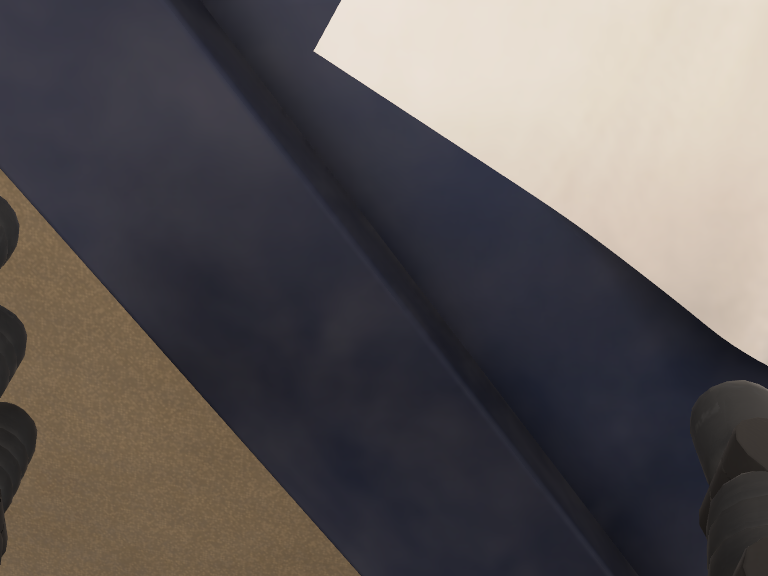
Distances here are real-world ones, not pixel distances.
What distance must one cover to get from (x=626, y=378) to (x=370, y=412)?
0.244 ft

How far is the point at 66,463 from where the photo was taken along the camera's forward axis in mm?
1134

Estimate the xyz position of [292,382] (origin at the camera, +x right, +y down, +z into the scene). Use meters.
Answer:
(-0.024, 0.024, 0.174)

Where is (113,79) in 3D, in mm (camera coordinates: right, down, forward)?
(-61, -47, 153)

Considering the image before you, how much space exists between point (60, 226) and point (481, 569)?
143 mm

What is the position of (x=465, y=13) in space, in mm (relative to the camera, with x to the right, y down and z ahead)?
(20, -67, 164)

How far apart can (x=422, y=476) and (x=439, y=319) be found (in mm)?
42

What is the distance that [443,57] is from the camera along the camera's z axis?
0.168 metres

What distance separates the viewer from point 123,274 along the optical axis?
0.168 metres

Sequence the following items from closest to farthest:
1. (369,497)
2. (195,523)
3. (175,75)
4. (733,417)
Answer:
1. (733,417)
2. (175,75)
3. (369,497)
4. (195,523)

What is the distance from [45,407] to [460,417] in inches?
43.45

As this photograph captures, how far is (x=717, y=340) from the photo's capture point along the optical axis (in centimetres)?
18.5

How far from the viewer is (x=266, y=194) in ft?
0.518

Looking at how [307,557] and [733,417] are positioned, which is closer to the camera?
[733,417]

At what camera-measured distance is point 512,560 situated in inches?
7.28

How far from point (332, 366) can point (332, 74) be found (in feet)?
0.244

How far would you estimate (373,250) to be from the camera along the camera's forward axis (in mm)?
169

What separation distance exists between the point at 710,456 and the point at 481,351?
0.254ft

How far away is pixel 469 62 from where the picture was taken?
16.7 cm

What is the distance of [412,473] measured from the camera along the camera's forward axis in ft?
0.587

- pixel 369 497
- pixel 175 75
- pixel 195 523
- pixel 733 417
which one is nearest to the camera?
pixel 733 417

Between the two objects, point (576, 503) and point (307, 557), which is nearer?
point (576, 503)
